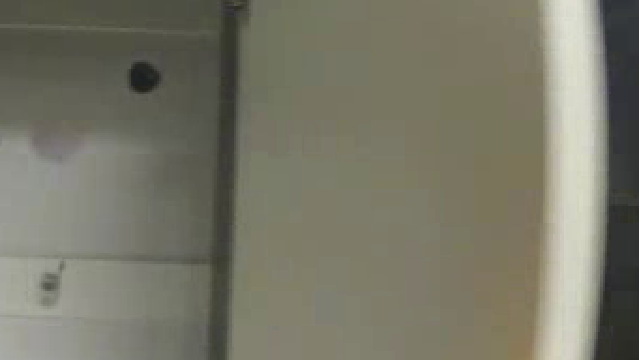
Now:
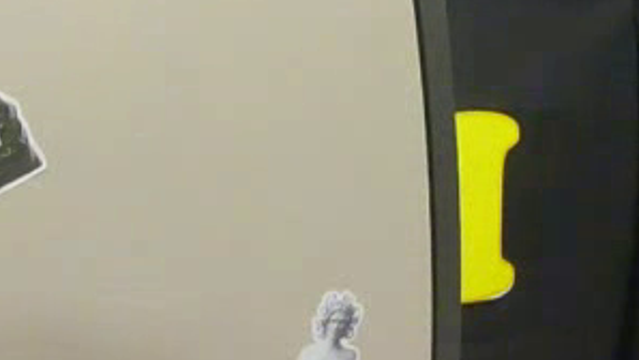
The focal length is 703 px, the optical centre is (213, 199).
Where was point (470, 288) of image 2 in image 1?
out of view
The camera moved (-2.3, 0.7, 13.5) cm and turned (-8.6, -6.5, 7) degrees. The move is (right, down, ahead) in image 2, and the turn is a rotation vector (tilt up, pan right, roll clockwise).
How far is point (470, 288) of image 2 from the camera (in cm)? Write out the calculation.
In image 1: out of view, so can't triangulate
Depth ≈ 90.0 cm
